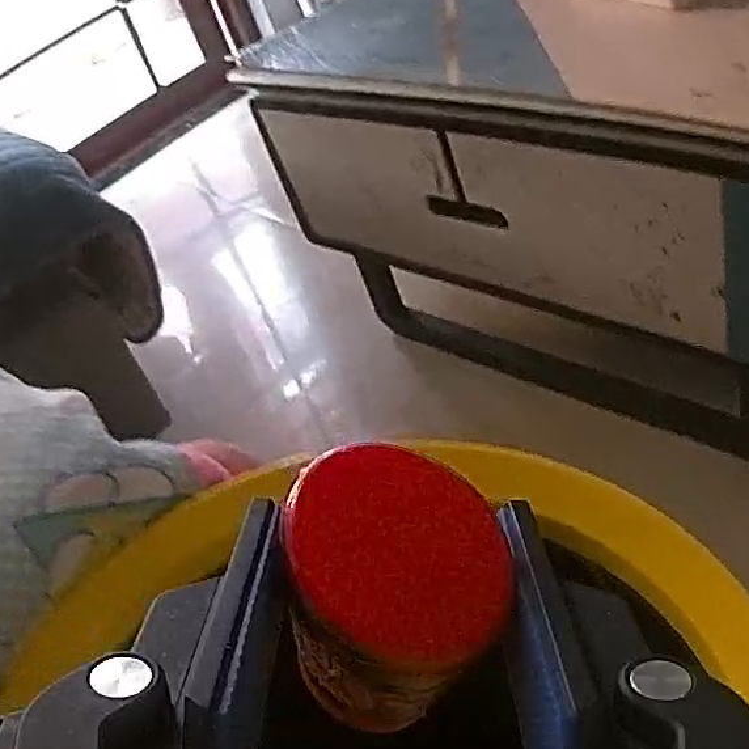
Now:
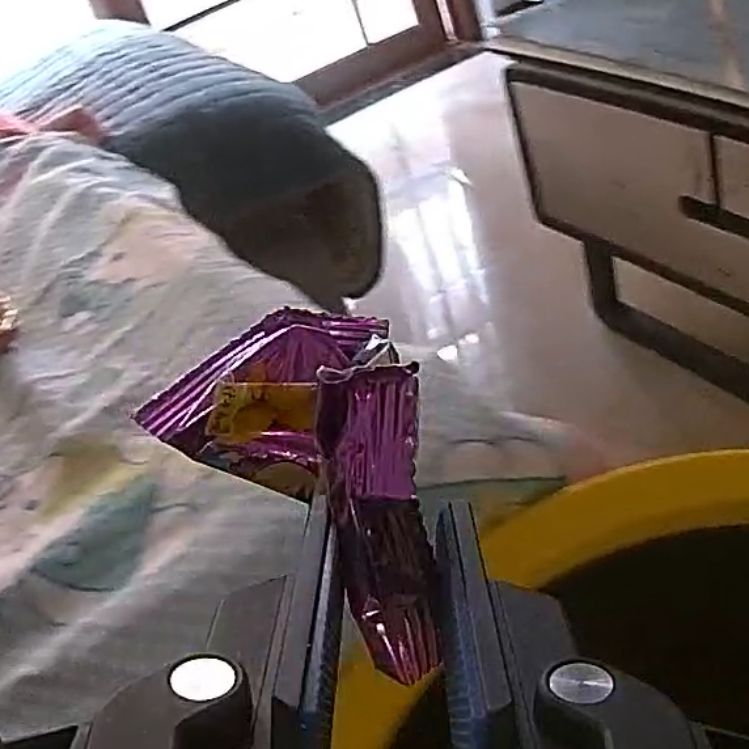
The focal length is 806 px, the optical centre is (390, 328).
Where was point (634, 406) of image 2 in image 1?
[429, 406]
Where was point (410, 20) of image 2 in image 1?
[197, 58]
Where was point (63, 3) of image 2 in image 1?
out of view
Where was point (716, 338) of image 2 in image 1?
[501, 327]
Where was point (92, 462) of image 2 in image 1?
out of view
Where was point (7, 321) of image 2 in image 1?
out of view
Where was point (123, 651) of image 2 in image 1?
out of view
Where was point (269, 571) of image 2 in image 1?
out of view
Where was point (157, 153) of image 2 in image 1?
out of view
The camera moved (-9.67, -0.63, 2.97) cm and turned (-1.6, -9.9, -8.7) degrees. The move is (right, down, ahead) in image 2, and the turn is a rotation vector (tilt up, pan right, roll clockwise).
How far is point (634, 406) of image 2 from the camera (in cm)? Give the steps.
Match in image 1: (429, 406)
Lens distortion: too large to triangulate
Depth ≈ 98.8 cm
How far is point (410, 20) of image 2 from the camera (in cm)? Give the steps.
Match in image 1: (197, 58)
Lens distortion: too large to triangulate
Depth ≈ 208.1 cm
